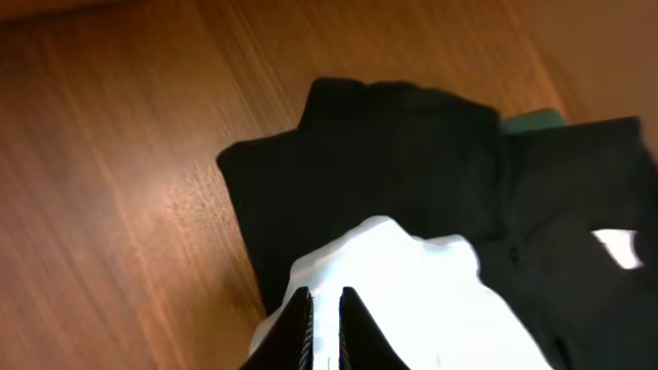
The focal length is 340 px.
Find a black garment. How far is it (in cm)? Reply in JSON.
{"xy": [392, 153], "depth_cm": 20.7}
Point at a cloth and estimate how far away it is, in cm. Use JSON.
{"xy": [450, 328], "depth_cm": 15.5}
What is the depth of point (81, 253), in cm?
17.6
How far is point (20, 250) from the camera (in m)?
0.17
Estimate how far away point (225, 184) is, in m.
0.21
